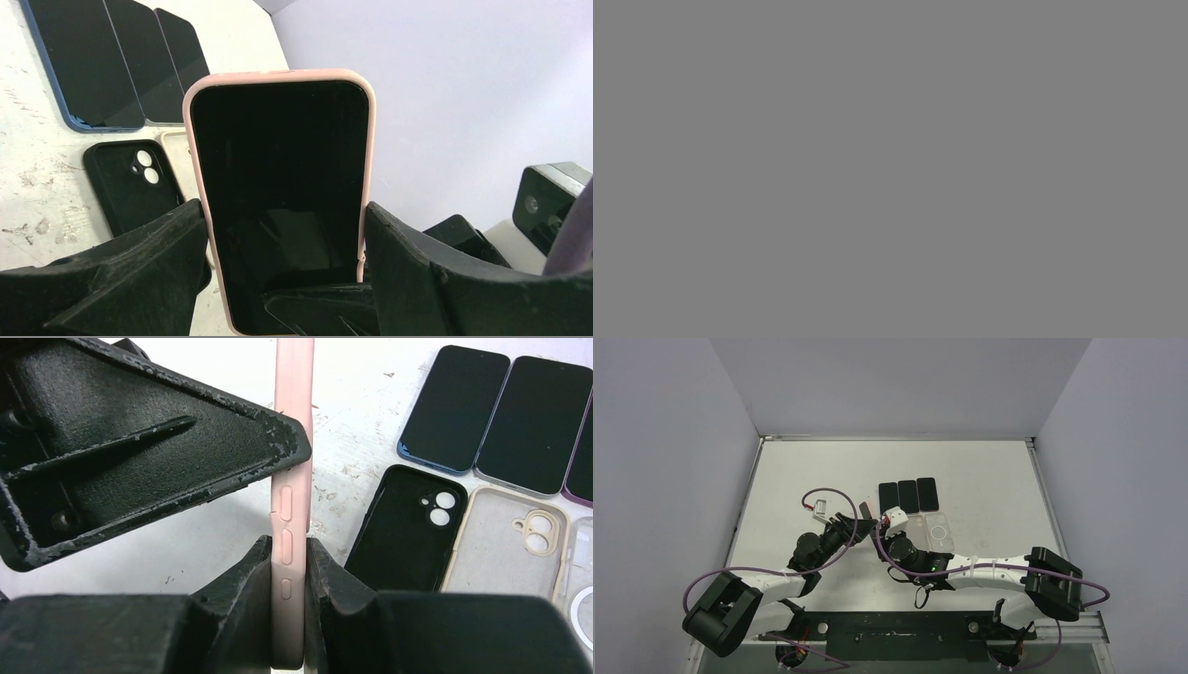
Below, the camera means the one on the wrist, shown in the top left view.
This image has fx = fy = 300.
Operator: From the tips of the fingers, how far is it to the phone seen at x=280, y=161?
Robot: 0.033 metres.
